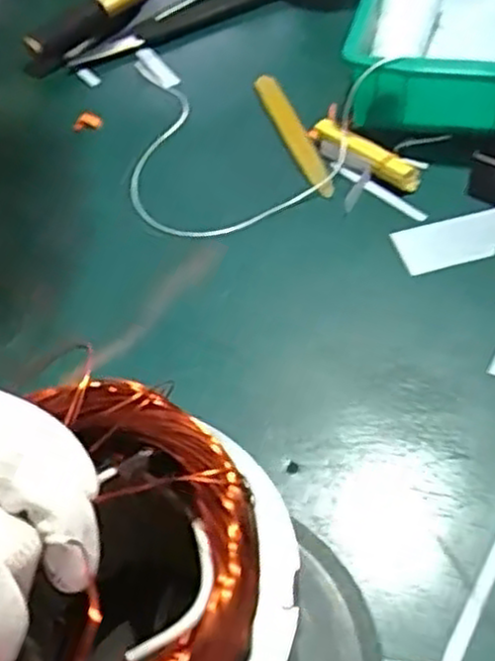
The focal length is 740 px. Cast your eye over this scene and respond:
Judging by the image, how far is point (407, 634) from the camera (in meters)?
0.389

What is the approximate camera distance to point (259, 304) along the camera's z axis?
558 mm

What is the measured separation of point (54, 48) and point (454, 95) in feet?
1.287

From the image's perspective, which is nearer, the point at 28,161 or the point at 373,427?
the point at 373,427

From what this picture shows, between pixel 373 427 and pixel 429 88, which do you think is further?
pixel 429 88

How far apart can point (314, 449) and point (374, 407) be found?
5.3 cm

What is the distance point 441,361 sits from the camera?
0.499m

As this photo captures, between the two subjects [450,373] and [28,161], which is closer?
[450,373]

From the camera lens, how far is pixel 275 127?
2.126 feet

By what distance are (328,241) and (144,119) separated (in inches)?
8.19

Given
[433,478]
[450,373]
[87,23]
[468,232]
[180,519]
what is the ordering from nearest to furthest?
[180,519] < [433,478] < [450,373] < [468,232] < [87,23]

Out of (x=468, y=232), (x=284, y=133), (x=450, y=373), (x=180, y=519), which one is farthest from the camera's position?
(x=284, y=133)

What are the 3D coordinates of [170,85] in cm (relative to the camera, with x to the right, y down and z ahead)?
(-7.1, -22.7, 68.9)

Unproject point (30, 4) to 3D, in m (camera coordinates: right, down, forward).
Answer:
(-0.222, -0.334, 0.761)

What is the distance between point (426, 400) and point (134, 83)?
0.422 metres

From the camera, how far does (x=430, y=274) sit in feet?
1.769

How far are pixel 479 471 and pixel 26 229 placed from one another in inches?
15.89

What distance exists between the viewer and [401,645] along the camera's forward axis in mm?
386

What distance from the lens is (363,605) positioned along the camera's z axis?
1.305ft

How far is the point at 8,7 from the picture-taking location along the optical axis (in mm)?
767

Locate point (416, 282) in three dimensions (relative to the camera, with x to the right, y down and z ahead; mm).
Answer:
(124, -35, 541)

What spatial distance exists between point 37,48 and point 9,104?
0.206 ft

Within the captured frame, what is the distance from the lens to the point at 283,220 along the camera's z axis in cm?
59.0
